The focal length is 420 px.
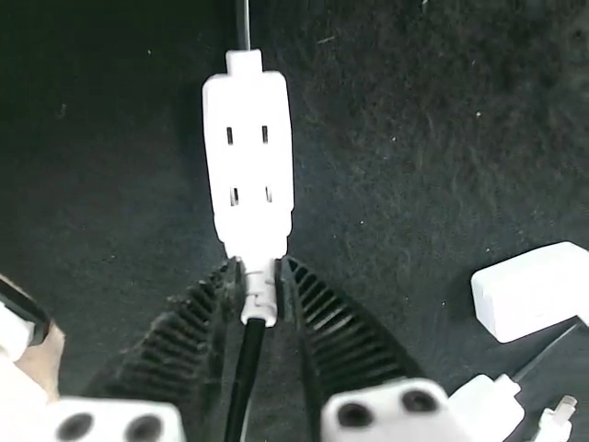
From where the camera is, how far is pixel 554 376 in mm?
230

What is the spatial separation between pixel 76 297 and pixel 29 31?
0.107 m

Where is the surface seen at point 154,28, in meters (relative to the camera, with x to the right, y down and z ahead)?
(-0.046, -0.063, 0.142)

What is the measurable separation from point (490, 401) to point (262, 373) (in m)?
0.118

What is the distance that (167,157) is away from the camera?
0.161 meters

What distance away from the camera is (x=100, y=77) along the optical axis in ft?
0.482

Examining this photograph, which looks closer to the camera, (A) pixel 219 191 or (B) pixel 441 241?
(A) pixel 219 191

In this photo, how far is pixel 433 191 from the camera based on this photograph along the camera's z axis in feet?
0.576

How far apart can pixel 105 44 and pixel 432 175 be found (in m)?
0.131

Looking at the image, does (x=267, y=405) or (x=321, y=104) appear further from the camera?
(x=267, y=405)

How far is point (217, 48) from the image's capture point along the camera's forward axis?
0.146m

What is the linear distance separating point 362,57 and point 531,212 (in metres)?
0.102

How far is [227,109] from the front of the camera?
0.135 metres

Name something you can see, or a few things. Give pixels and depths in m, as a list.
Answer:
- outlet block (246, 165): 0.139 m
- white ribbed plug (259, 296): 0.130 m

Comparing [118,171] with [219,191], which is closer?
[219,191]

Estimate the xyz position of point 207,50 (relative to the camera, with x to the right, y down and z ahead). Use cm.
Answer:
(-2.9, -5.7, 14.6)

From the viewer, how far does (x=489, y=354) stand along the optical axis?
0.219 metres

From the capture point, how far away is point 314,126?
160mm
